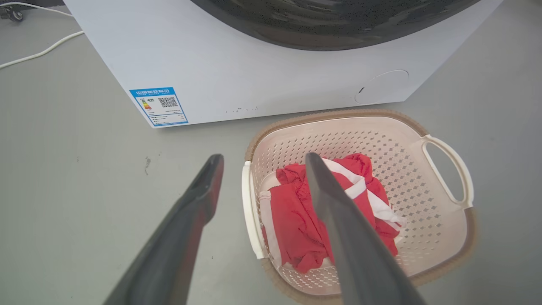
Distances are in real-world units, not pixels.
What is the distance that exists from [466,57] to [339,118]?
70.1 cm

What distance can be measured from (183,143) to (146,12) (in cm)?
27.9

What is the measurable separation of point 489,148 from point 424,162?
0.373 meters

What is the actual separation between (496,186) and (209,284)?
0.668 meters

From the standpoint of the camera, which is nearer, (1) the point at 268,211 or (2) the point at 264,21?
(2) the point at 264,21

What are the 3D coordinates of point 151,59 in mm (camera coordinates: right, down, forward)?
(-174, -135, 293)

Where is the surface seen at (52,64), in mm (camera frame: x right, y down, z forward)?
(-638, -256, 563)

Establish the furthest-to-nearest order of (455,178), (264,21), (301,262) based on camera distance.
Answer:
(455,178), (301,262), (264,21)

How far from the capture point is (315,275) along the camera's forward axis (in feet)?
1.071

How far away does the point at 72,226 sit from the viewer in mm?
378

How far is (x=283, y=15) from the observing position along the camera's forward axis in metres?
0.240

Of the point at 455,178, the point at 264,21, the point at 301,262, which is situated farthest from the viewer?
the point at 455,178

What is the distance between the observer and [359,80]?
0.427m

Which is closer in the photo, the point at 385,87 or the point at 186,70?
the point at 186,70

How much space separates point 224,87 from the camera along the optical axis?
1.226ft

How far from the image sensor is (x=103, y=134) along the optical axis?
1.541 feet

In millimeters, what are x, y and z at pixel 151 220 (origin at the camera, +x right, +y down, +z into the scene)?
(-226, 128, 393)

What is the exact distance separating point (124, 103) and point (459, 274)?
0.815 meters

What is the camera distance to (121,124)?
0.483m

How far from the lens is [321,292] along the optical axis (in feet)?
0.806

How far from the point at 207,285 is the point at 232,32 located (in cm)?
40.0

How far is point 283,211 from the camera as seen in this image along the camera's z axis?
366 millimetres
